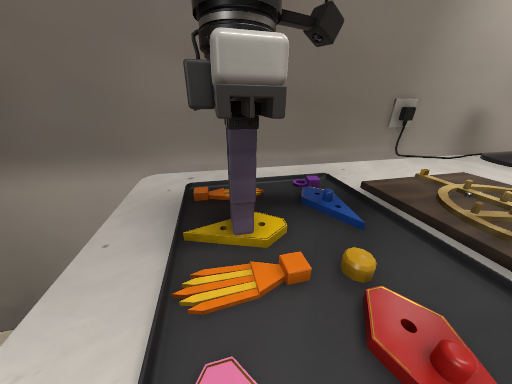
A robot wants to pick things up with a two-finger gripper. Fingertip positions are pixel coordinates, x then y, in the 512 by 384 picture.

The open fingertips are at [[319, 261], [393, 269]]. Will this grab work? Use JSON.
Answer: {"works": true}

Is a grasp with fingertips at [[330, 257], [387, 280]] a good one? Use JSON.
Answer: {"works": true}

